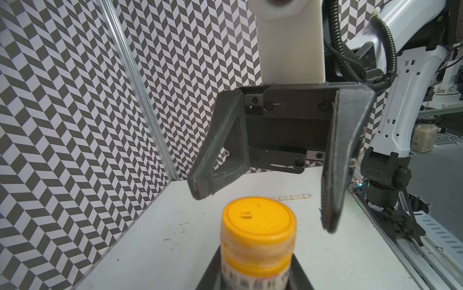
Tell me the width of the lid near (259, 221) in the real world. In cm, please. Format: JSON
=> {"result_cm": 3.0}
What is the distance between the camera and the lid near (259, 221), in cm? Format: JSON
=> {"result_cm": 6.6}
